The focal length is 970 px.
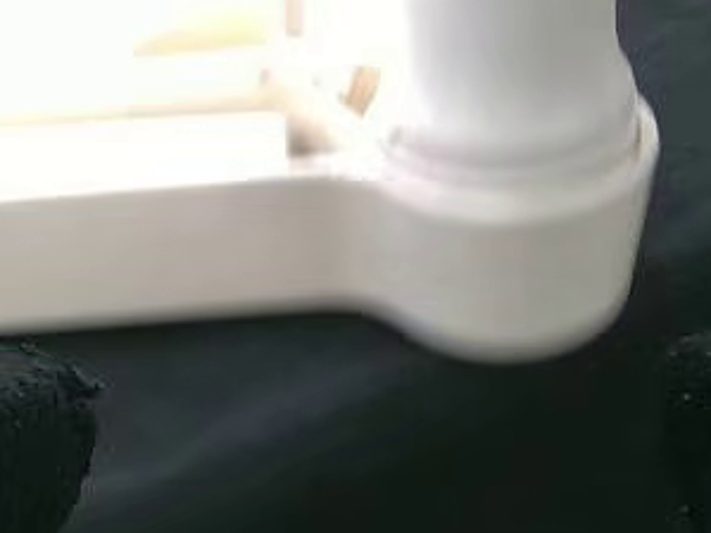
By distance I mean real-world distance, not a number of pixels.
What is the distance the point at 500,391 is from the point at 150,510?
7.5 cm

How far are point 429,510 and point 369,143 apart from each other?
0.260 feet

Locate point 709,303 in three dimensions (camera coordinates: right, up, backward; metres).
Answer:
(0.077, -0.008, -0.218)

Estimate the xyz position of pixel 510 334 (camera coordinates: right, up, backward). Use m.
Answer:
(0.031, -0.014, -0.202)

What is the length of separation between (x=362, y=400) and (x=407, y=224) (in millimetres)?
36

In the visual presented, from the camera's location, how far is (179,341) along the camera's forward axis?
0.675 ft

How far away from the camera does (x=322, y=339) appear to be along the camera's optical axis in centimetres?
20.6

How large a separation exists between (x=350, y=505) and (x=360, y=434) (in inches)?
0.66

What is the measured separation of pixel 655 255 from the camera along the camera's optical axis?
21.6cm

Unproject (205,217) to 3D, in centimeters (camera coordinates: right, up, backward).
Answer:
(-3.1, 1.0, -19.8)

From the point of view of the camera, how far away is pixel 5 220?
190 millimetres

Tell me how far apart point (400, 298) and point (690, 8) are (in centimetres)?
17.1

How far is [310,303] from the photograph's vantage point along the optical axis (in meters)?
0.212

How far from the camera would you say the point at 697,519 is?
96mm

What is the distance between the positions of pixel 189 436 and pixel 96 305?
0.128ft

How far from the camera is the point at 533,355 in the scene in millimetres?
204

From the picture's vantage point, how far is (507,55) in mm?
181

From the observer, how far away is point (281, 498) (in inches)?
7.57
